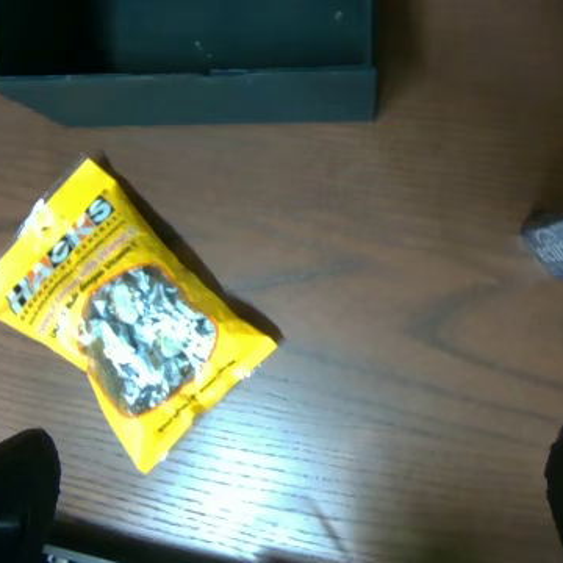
Relative to the gripper, the box seen at (103, 61) is on the left.
The approach-axis offset between the TCP and the yellow crinkled foil snack packet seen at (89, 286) is 19.5 centimetres.
Centering the tool tip on the yellow crinkled foil snack packet calls for a sideways translation of 12.3 centimetres left.
Measured in the wrist cam image, the box seen at (103, 61)'s vertical distance from the end effector's aim line is 6.3 centimetres up.
Only counting the approach direction, the box seen at (103, 61) is forward of the fingertip plane by 28.3 centimetres.
